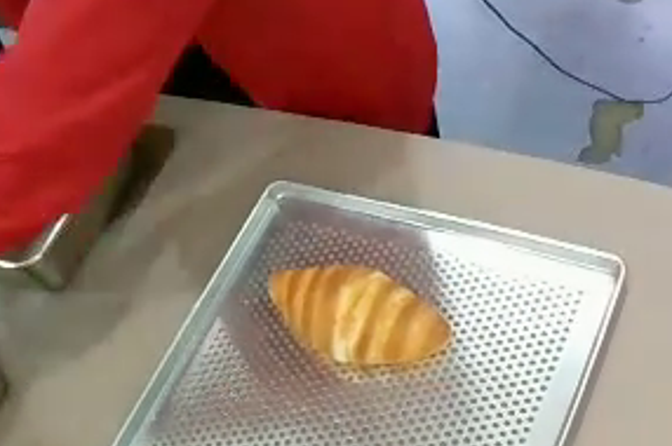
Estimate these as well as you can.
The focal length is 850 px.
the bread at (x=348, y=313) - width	7.2 cm
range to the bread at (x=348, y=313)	58.8 cm
